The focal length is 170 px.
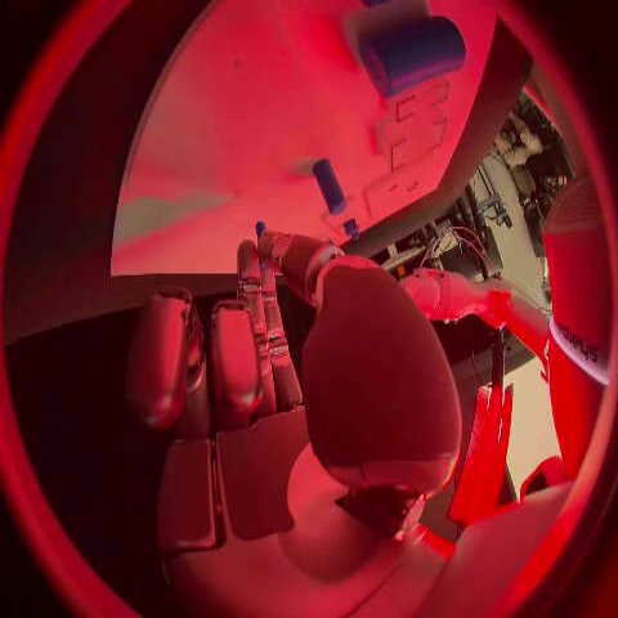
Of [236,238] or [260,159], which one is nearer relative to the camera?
[260,159]

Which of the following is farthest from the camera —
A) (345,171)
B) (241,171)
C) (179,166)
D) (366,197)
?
(366,197)

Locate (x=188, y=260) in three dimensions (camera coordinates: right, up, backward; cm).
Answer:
(-14.5, 4.7, -18.5)

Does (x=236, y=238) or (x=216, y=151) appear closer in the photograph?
(x=216, y=151)

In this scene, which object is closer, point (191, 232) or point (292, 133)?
point (292, 133)

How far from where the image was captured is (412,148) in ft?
0.427

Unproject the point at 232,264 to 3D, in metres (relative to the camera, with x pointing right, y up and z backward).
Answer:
(-0.113, 0.053, -0.253)

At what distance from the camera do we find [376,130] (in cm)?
12.1

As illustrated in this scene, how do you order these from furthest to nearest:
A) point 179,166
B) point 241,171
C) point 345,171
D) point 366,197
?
1. point 366,197
2. point 345,171
3. point 241,171
4. point 179,166

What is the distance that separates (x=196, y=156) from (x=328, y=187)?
0.102 metres

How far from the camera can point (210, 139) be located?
0.081m

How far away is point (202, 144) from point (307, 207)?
0.470ft

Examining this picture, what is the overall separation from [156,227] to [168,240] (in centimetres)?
2.3

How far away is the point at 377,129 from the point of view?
0.121 meters

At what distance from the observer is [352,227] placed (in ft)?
0.888

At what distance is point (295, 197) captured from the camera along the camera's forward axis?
178 mm

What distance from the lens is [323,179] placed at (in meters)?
0.131

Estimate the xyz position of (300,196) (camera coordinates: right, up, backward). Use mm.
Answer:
(-5, 99, -179)

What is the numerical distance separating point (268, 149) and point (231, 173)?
0.032 meters

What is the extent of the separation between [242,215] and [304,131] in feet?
0.303

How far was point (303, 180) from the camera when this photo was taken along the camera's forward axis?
0.518ft

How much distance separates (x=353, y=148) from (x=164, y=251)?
0.691 feet

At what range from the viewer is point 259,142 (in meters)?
0.101
